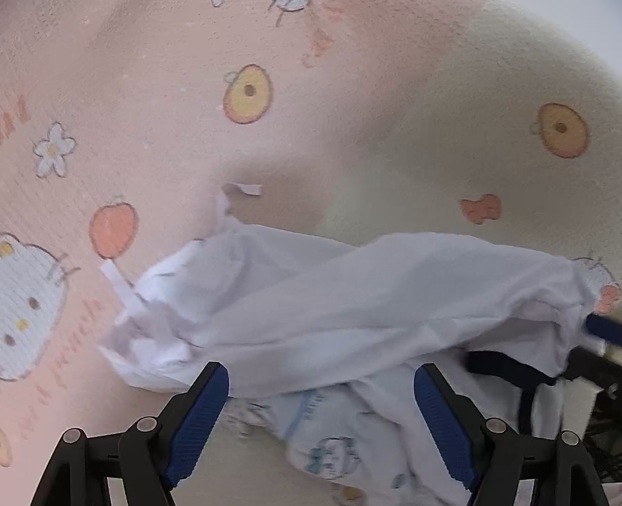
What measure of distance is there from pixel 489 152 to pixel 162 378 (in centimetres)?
42.0

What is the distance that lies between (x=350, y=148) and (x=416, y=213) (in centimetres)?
11.7

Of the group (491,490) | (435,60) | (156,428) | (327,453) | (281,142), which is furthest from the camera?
(281,142)

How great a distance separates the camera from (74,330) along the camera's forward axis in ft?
0.804

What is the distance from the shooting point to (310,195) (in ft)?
1.052

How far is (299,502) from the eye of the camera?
7.27 inches

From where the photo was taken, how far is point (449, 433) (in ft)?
0.226

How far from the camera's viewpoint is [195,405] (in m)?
0.078

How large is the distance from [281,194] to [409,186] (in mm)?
150

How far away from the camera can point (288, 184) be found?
0.326m

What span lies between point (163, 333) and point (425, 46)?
16.34 inches

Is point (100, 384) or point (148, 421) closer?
point (148, 421)

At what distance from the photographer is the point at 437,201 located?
0.308m

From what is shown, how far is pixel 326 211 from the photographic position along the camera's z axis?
1.018ft

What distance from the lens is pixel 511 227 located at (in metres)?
0.273

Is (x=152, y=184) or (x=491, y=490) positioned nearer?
(x=491, y=490)

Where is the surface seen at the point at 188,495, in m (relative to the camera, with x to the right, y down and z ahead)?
(-0.120, 0.223, 0.180)

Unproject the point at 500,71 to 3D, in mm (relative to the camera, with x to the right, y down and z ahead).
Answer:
(191, -196, 206)

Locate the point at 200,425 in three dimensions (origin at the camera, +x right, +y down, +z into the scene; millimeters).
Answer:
(-38, 56, 78)

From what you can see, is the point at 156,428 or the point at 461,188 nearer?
the point at 156,428

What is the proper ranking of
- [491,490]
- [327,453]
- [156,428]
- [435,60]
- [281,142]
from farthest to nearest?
[281,142]
[435,60]
[327,453]
[156,428]
[491,490]

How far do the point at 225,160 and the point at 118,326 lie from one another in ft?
0.742

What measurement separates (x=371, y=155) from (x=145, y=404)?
37.7 cm
